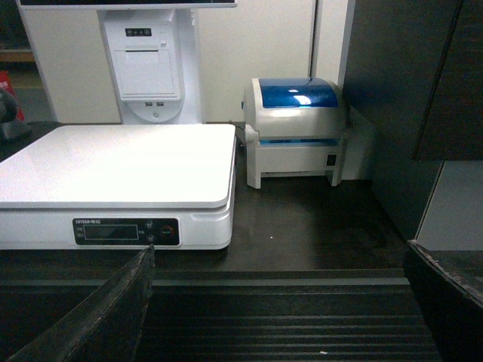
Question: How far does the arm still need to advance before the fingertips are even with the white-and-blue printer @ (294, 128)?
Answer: 400 mm.

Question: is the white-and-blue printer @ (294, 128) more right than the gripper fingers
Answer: Yep.

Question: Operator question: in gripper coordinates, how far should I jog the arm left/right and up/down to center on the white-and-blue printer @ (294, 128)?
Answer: Right by 62 mm and down by 94 mm.

